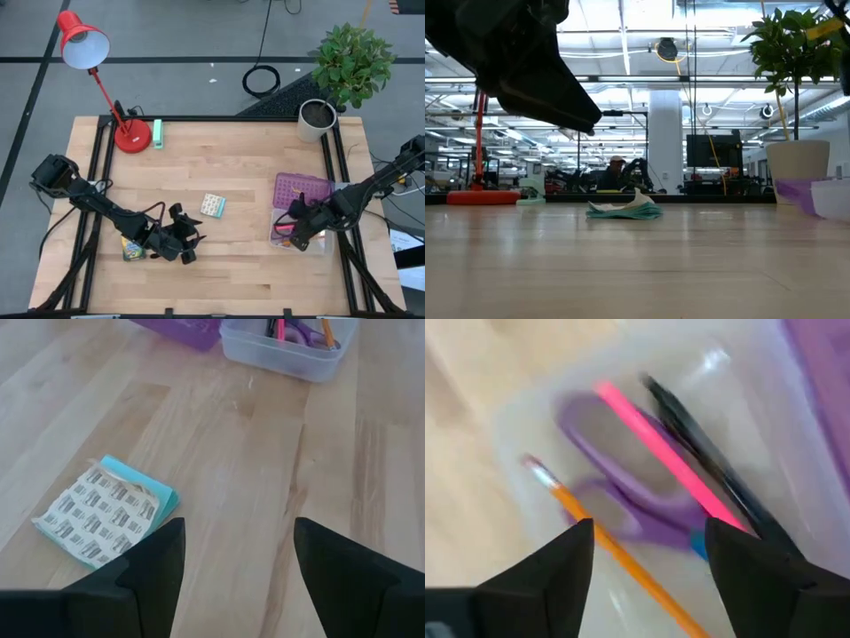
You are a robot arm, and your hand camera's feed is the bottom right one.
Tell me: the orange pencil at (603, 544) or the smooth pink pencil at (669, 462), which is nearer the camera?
The smooth pink pencil.
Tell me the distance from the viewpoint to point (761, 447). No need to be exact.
Approx. 14 cm.
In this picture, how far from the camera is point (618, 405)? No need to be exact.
Approx. 14 cm.
